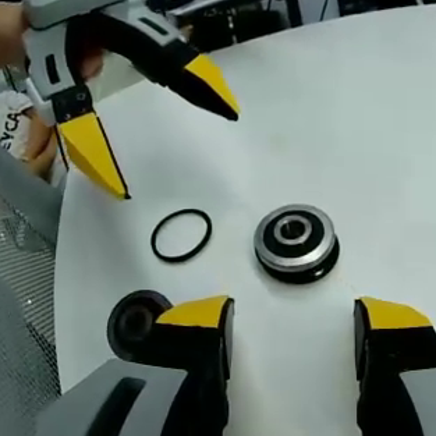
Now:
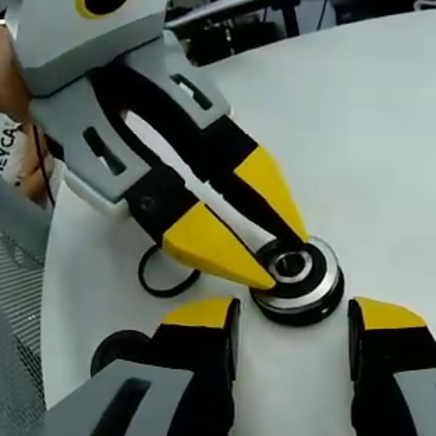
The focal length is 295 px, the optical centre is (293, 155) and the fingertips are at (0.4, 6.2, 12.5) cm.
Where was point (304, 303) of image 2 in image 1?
[302, 263]
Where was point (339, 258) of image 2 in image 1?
[334, 228]
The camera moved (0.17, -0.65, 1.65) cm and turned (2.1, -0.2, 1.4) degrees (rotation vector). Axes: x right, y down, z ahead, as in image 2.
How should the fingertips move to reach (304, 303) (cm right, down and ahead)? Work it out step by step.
In image 1: (302, 263)
Lens distortion: too large to triangulate
Depth by eye ≈ 10.9 cm
Right of the camera ≈ 0.5 cm
Down from the camera ≈ 6.0 cm
From the fingertips = (right, down, depth) − fingertips = (0.5, 6.0, 10.9) − (0.4, 6.2, 12.5) = (0.1, -0.2, -1.6) cm
Would the fingertips close on that exact spot? yes
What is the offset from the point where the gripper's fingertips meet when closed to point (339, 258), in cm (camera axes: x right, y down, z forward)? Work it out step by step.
In image 1: (334, 228)
Lens distortion: too large to triangulate
Depth by eye ≈ 14.6 cm
Right of the camera ≈ 2.4 cm
Down from the camera ≈ 5.4 cm
From the fingertips = (right, down, depth) − fingertips = (2.4, 5.4, 14.6) − (0.4, 6.2, 12.5) = (2.0, -0.8, 2.1) cm
Would the fingertips close on that exact spot? no
